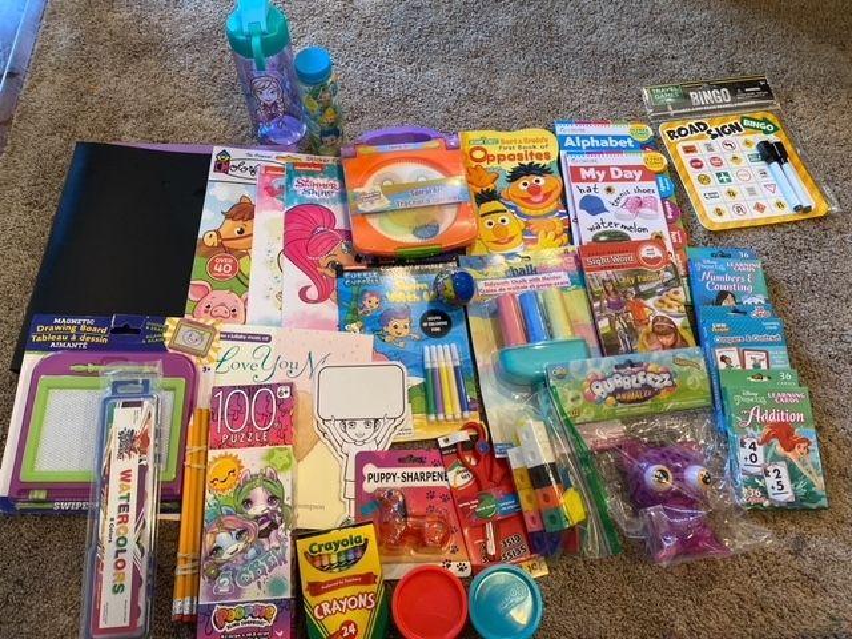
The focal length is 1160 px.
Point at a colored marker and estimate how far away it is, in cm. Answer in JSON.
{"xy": [459, 380], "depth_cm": 117.5}
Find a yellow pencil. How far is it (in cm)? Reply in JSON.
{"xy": [197, 518], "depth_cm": 108.8}
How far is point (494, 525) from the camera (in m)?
1.106
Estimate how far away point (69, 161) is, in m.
1.304
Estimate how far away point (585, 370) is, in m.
1.152
